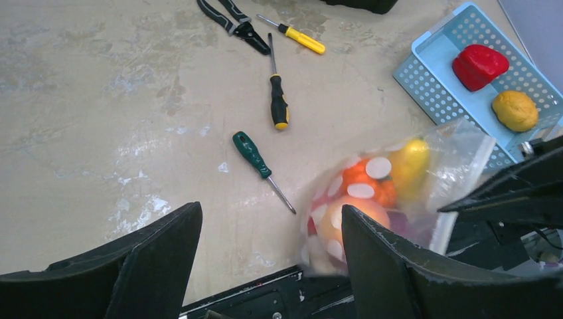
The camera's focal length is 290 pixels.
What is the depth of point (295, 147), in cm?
49.9
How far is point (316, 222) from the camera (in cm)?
34.7
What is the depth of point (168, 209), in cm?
43.0
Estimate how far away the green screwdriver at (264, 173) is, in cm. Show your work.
Real span ~ 16.0 cm
Edge pixels: (236, 133), (294, 214)
Apparent span = sqrt((294 - 236)**2 + (214 - 133)**2) = 100 px
Distance = focal length * real span / apparent span = 290 * 16.0 / 100 = 46.4 cm
